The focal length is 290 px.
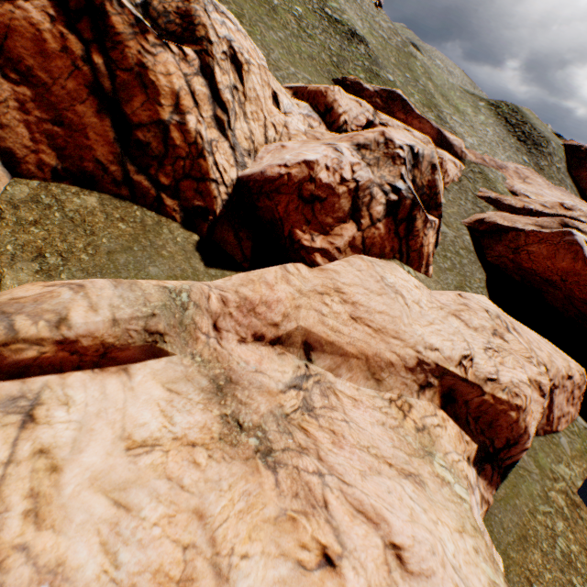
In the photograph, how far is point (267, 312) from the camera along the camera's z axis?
42.2 ft

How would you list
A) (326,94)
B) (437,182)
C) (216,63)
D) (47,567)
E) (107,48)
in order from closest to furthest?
(47,567), (107,48), (216,63), (437,182), (326,94)

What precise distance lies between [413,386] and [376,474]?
217 inches

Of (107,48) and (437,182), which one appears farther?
(437,182)

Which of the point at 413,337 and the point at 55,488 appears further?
the point at 413,337

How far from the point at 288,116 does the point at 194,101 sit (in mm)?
8817

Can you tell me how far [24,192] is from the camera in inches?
480

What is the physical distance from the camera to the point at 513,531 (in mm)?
13094

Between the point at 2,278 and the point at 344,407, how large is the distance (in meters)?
13.0

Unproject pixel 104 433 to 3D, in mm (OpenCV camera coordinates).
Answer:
(-5168, 3816, 8008)

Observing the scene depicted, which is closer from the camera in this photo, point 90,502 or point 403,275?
point 90,502

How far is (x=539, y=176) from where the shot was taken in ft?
141

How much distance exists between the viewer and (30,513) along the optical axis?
20.5 ft

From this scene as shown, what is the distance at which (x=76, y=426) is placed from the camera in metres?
7.82

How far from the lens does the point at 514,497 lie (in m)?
14.0

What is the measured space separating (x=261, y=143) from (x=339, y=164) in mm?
5770

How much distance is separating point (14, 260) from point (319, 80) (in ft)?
109

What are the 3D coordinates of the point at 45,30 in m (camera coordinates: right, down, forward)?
(-10.14, -10.74, 12.00)

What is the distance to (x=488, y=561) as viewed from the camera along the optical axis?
789cm

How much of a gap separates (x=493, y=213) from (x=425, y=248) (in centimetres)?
1755

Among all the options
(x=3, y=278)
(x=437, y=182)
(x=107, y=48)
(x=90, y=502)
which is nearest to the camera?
(x=90, y=502)

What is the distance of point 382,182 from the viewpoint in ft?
56.8

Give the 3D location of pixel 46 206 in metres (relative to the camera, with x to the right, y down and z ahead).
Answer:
(-10.28, -3.60, 12.20)
